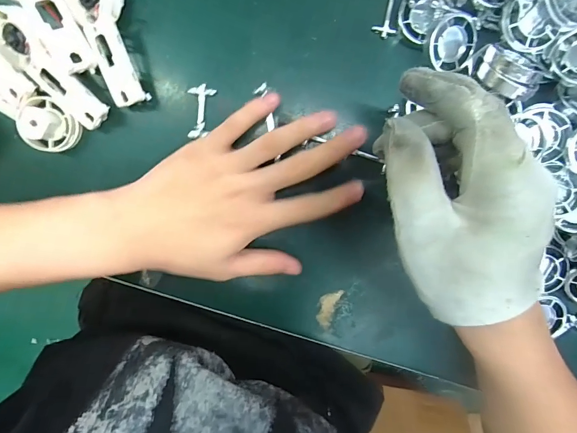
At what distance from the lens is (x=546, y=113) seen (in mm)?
234

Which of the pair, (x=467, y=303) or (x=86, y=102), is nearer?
(x=467, y=303)

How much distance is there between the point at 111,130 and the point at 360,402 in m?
0.379

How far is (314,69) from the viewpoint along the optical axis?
25.9 cm

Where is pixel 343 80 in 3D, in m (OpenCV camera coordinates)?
(0.042, -0.102, 0.259)

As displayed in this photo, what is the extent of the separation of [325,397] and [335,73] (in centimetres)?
33.2

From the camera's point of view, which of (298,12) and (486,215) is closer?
(486,215)

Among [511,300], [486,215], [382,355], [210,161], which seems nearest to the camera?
[486,215]

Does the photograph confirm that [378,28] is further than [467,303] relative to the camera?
Yes

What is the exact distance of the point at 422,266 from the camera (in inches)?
6.68

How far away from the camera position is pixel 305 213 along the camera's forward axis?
0.251 meters

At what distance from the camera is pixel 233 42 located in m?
0.257

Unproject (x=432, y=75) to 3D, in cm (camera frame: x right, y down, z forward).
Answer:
(6.7, -6.5, 15.8)

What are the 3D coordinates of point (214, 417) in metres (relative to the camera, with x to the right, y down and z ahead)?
(-0.050, 0.135, 0.239)

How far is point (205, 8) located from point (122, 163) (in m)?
0.134

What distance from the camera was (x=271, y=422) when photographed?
0.750 feet

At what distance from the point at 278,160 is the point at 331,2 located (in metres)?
0.124

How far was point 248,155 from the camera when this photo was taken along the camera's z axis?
0.239m

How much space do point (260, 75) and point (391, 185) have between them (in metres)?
0.147

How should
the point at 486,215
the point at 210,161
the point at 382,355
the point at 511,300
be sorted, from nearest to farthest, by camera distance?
the point at 486,215, the point at 511,300, the point at 210,161, the point at 382,355

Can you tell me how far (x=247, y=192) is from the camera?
239mm

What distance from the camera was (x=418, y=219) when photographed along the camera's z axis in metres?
0.163

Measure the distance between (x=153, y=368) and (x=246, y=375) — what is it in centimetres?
14.1
